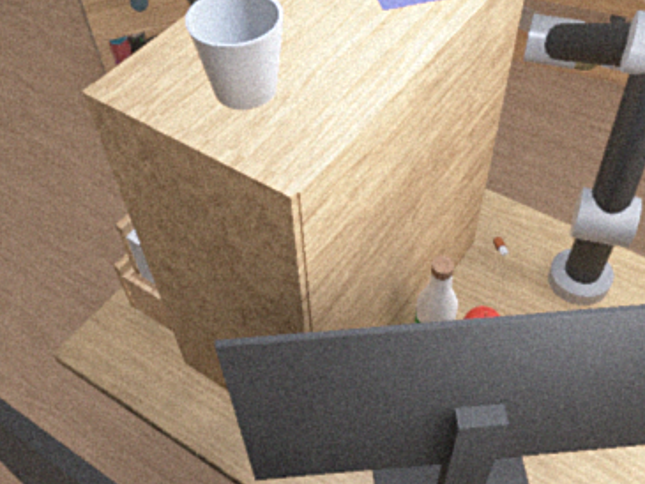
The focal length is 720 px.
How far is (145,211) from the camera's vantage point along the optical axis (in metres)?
0.853

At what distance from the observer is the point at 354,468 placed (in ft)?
3.004

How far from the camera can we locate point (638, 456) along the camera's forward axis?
1040 mm

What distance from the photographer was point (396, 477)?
1024mm

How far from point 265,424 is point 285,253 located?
20.9 centimetres

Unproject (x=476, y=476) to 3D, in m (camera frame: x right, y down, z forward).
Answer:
(0.193, 0.296, 0.896)

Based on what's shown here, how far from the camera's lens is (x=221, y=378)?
1110mm

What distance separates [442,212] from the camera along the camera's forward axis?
105.3 cm

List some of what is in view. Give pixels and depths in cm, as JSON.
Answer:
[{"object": "monitor", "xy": [469, 403], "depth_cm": 79.6}]

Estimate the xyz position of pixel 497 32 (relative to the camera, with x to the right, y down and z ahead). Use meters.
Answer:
(0.216, -0.256, 0.905)

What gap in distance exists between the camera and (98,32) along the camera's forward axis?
2.647 meters

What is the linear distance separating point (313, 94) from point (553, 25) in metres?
0.667

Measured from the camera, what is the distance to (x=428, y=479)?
1.020m
